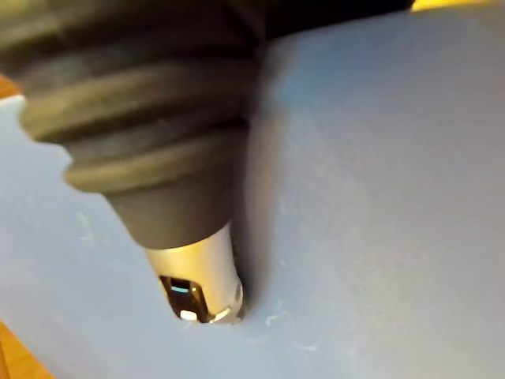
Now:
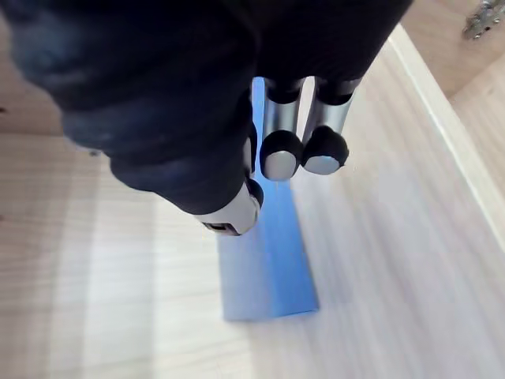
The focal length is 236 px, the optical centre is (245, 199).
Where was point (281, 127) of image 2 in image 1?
moved
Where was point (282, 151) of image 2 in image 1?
moved
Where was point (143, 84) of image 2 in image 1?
on the gripper
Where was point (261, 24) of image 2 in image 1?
on the gripper
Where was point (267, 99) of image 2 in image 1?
moved
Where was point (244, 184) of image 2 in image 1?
moved
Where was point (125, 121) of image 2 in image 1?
on the gripper
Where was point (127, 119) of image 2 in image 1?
on the gripper
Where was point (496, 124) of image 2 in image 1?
out of view
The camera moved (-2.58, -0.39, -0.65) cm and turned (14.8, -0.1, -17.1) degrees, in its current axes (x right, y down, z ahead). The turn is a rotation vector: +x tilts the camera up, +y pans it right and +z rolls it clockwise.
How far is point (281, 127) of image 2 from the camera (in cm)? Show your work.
In image 1: it moved, so can't triangulate
Estimated depth: about 10.9 cm
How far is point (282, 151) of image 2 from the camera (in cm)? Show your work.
In image 1: it moved, so can't triangulate
Estimated depth: about 10.0 cm
